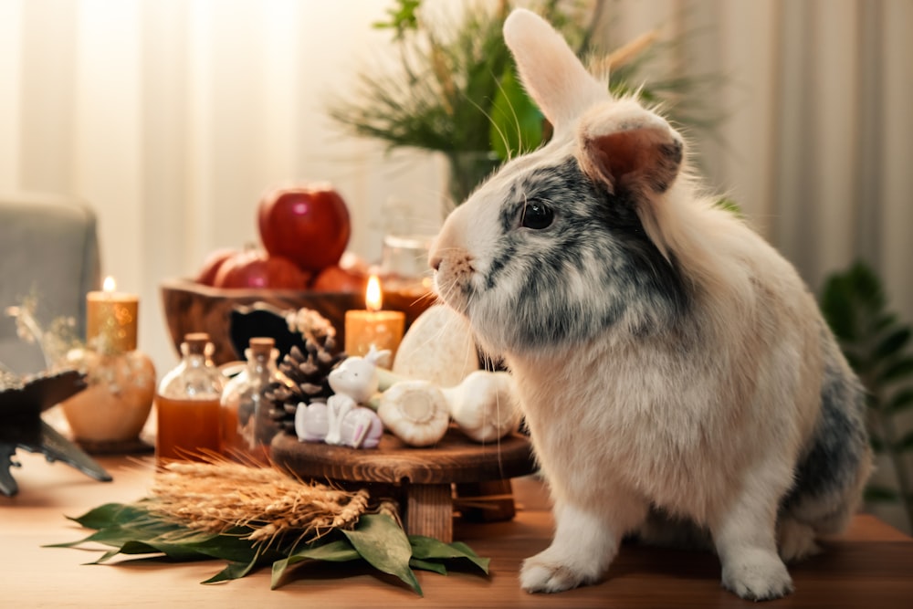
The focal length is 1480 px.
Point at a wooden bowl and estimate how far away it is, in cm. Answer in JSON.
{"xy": [223, 301], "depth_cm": 131.3}
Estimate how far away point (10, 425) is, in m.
1.157
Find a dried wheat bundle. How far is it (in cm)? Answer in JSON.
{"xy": [251, 500], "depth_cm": 99.1}
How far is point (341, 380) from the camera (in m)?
1.070
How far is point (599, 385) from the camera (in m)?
0.942
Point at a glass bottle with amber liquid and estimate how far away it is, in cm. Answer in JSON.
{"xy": [190, 404], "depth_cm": 117.6}
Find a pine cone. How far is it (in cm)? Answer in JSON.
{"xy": [304, 377], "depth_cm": 110.1}
